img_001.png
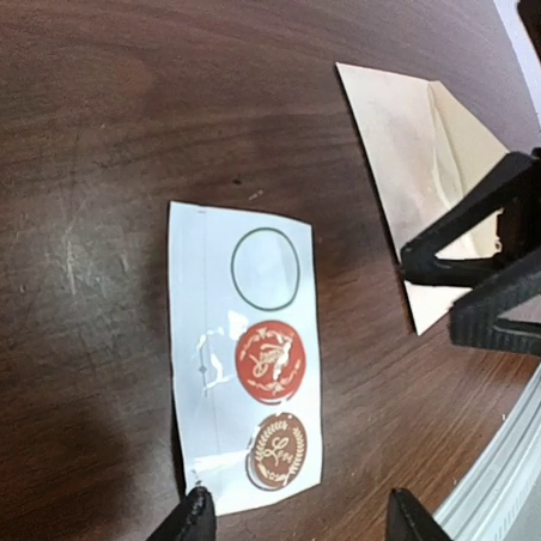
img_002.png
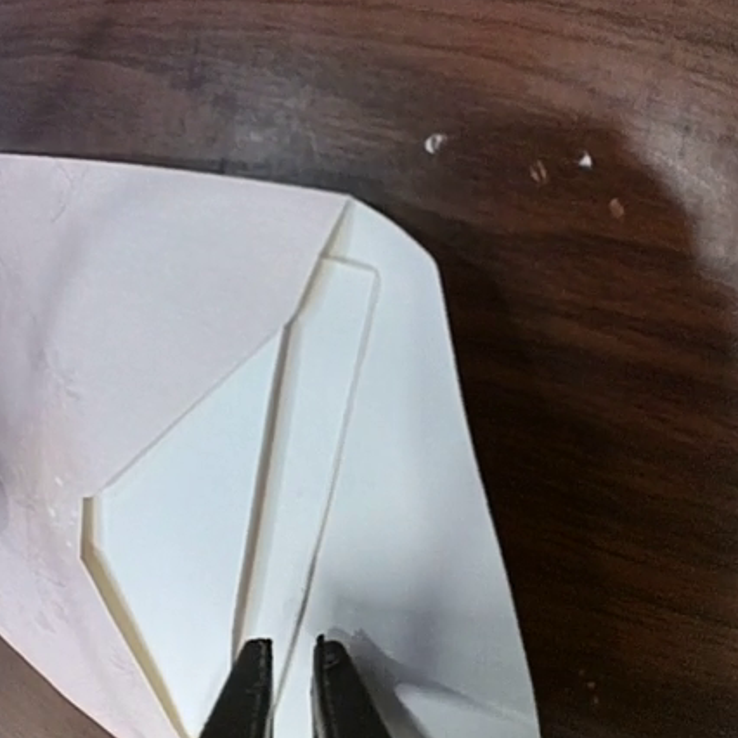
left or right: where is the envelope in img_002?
Left.
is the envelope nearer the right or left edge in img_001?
Right.
